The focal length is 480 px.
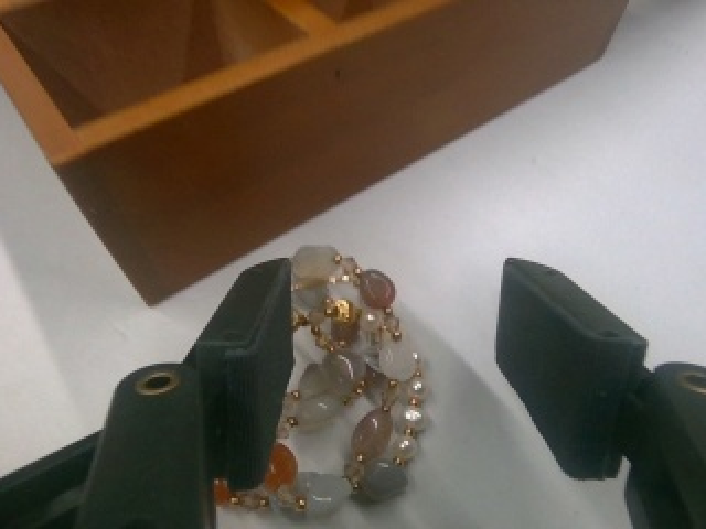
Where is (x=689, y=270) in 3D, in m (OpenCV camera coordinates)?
(0.096, 0.002, 0.138)

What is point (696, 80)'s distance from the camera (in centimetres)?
19.2

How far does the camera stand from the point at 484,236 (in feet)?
0.469

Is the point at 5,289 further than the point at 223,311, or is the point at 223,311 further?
the point at 5,289

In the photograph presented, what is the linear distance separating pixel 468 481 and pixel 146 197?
0.300ft

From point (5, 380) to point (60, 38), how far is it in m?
0.088

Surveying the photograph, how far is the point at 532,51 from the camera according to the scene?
15.9cm

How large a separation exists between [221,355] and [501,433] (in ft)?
0.243

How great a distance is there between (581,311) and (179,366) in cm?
5.8

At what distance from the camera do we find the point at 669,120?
17.7 cm

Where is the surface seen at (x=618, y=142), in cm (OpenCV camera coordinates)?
(9.4, -4.3, 17.0)

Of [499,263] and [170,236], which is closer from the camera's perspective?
[170,236]

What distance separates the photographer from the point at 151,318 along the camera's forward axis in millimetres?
124

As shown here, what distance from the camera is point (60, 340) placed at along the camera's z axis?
0.390ft

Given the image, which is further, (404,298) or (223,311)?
(404,298)

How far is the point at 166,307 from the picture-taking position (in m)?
0.126

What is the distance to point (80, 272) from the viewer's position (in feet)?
0.431
